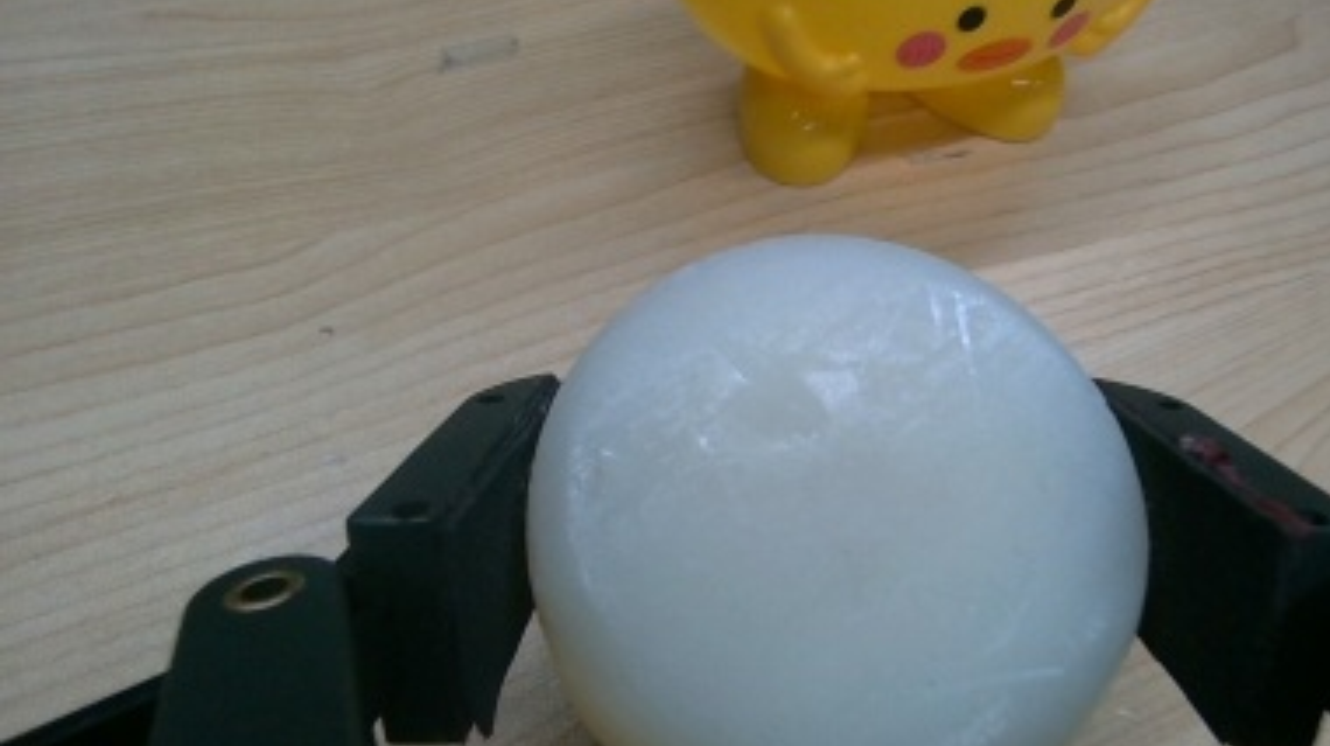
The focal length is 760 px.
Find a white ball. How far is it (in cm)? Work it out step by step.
Position in the image: (841, 548)
Edges: (530, 518), (1142, 518)
Apparent span = 1142 - 530 = 612 px
Real span ~ 6.2 cm
Distance from the camera = focal length * real span / apparent span = 760 * 6.2 / 612 = 7.7 cm
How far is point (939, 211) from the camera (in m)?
0.19
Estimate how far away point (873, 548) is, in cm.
7.0
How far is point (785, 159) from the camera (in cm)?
18.3
